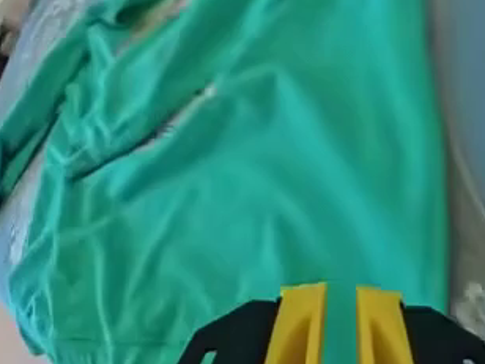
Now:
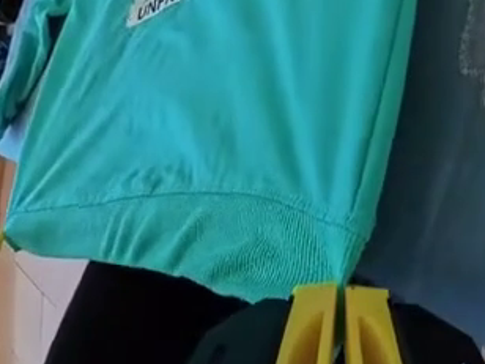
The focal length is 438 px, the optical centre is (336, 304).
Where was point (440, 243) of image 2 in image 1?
out of view
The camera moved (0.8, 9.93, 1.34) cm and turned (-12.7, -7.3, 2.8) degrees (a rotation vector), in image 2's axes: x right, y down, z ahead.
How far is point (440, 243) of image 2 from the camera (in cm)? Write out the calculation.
Same point in image 1: out of view, so can't triangulate
Estimated depth: about 23.4 cm
